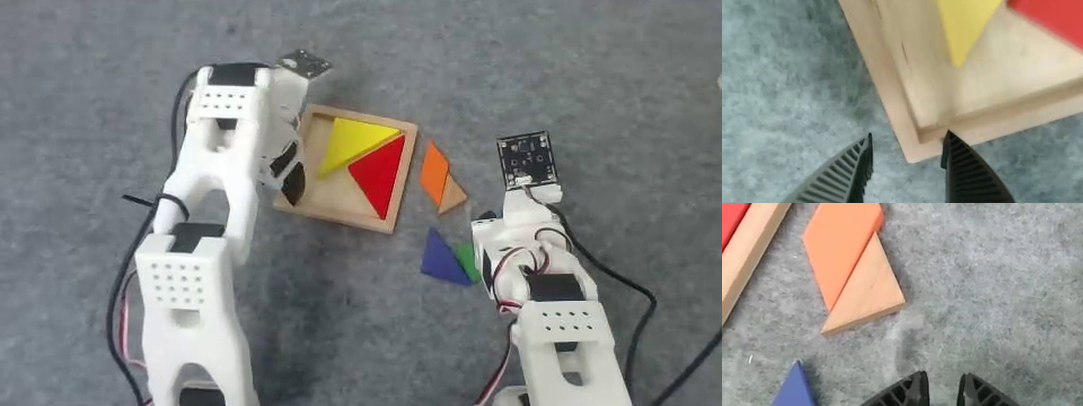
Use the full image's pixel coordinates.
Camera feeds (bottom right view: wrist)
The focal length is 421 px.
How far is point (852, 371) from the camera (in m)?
0.173
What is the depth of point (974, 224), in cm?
19.4
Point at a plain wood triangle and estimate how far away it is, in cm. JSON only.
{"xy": [870, 295], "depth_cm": 17.4}
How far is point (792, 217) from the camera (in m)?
0.190
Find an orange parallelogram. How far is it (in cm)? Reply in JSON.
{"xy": [845, 225], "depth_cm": 18.2}
